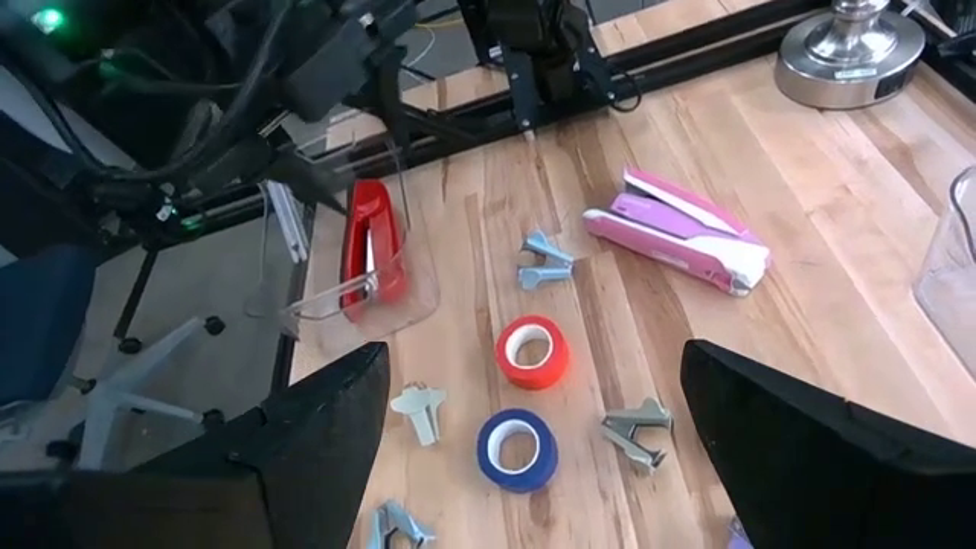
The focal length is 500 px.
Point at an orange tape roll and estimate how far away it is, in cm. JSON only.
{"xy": [537, 375], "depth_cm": 42.1}
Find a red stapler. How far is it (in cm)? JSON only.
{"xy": [371, 243], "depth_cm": 55.8}
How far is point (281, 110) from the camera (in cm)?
29.9
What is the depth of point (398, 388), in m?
0.480
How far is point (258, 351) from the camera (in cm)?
163.9
